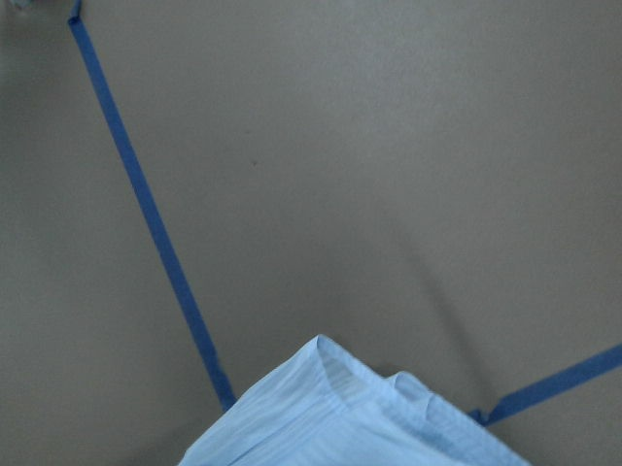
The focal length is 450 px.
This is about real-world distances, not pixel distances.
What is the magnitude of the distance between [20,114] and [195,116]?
0.430ft

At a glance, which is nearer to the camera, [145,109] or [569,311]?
[569,311]

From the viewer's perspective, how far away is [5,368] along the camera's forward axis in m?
0.288

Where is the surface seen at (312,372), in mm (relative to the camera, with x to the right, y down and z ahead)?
(0, 79, 252)

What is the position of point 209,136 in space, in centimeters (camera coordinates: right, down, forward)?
(-6.6, -6.1, 28.8)

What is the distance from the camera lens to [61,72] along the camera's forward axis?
314mm

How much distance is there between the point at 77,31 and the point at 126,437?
274mm

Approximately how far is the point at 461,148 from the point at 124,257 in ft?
0.713

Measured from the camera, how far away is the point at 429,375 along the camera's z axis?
24.5cm

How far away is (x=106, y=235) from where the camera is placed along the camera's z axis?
29.0cm

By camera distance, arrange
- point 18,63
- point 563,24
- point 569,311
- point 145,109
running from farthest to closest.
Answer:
point 18,63 → point 145,109 → point 563,24 → point 569,311

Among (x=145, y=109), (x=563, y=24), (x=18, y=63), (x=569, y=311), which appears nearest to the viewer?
(x=569, y=311)

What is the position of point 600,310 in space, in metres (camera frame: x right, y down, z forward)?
(0.150, 0.041, 0.234)

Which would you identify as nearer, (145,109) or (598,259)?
(598,259)

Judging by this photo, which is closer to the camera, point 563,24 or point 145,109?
point 563,24

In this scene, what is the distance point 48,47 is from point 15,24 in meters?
0.036

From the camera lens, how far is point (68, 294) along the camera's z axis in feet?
0.946

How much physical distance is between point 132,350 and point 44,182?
0.430 feet

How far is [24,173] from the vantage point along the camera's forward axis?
0.306m

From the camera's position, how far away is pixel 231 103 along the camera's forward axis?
0.288 m

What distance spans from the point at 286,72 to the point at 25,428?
0.277 meters

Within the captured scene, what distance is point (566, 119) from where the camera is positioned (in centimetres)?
25.2

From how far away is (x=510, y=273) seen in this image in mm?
246
